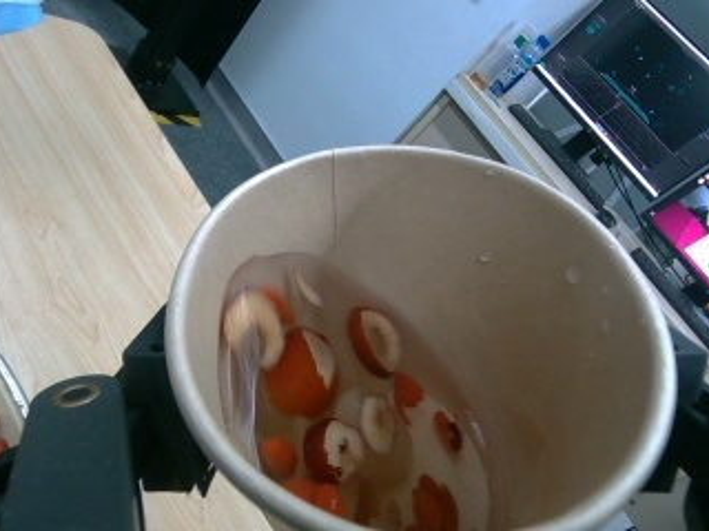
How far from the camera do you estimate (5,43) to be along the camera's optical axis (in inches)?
19.24

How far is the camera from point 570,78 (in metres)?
1.612

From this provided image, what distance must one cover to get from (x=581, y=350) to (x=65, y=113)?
546 mm

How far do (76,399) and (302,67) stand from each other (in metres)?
1.748

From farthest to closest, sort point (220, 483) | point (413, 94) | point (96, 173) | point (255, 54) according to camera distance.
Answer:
point (255, 54), point (413, 94), point (96, 173), point (220, 483)

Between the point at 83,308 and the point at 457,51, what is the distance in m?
1.296

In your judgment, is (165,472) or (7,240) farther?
(7,240)

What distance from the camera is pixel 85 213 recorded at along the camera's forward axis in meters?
0.426

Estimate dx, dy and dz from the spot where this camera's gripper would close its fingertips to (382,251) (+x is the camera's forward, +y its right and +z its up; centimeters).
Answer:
(0.2, -0.1, 1.0)

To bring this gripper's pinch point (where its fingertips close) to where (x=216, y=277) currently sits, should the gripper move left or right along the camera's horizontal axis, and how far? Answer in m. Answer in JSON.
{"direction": "left", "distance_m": 0.031}

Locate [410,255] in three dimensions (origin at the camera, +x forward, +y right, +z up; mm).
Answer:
(115, 13, 2)

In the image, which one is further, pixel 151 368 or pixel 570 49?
pixel 570 49

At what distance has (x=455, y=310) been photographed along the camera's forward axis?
11.6 cm

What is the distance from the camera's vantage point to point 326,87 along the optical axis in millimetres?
1624

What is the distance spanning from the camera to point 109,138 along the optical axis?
0.503m

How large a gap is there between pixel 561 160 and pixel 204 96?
4.280 feet

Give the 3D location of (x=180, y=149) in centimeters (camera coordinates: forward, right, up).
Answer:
(155.7, -56.6, 37.9)

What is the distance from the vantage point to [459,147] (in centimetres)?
143.6

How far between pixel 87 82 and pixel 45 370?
14.00 inches

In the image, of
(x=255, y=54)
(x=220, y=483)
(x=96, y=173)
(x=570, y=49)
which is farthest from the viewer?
(x=255, y=54)

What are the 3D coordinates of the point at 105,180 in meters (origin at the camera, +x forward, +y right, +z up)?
(0.465, -0.243, 0.083)

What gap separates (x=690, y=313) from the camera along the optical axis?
135.8 cm

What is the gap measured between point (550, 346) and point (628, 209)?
196.1cm

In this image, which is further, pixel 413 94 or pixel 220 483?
pixel 413 94

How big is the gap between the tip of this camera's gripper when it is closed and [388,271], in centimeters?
0.8

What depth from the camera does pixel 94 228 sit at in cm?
42.4

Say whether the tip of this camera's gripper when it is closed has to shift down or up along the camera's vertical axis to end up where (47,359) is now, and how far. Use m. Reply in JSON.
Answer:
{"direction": "down", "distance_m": 0.060}
